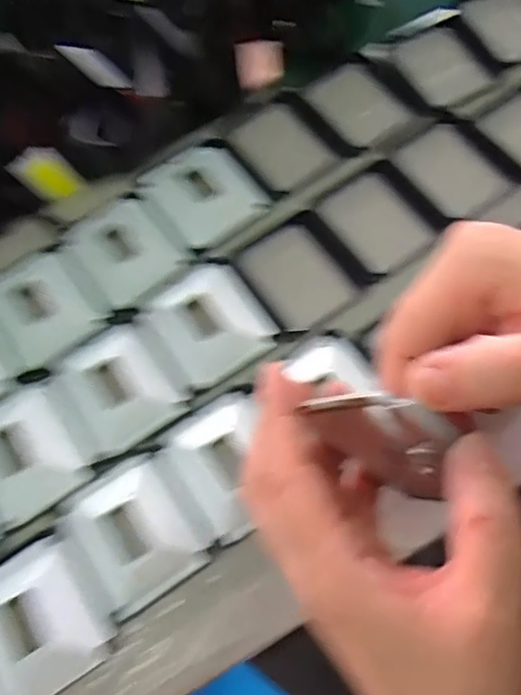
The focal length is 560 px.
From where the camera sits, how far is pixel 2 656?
0.296m

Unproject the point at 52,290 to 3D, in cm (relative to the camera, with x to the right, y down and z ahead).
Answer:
(-13.9, -3.8, 37.9)

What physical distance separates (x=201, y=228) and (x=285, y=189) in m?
0.070

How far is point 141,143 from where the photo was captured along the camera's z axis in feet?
1.398

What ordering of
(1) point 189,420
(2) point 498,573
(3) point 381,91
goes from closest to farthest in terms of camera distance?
(2) point 498,573 → (1) point 189,420 → (3) point 381,91

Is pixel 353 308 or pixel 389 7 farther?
pixel 389 7

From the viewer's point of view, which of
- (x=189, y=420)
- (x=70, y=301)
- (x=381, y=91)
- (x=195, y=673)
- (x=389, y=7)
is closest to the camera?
(x=195, y=673)

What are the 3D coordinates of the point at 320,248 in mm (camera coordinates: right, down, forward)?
(42, -68, 388)

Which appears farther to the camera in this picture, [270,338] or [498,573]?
[270,338]

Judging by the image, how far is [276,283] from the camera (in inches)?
15.27

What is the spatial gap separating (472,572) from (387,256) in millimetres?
257

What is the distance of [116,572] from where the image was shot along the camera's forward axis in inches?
12.24

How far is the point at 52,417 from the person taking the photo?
350 millimetres

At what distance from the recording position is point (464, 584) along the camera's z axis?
15.5cm

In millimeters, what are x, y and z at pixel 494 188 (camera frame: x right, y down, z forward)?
(166, -112, 398)

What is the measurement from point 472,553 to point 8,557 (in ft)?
0.880

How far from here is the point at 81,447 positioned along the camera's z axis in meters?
0.341

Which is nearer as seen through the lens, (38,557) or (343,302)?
(38,557)

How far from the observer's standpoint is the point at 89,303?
37.6cm

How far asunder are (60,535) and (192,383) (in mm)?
117

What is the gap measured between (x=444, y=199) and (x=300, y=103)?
0.137 metres

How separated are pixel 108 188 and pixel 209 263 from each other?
0.337 ft

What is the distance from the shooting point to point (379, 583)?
165 mm
